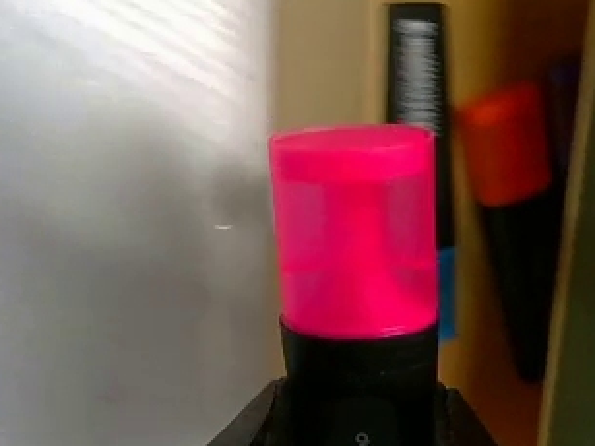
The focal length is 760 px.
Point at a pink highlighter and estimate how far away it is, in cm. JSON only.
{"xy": [351, 187], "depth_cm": 11.3}
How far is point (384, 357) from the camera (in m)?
0.126
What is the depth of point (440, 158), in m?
0.231
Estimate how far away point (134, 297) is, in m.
0.228
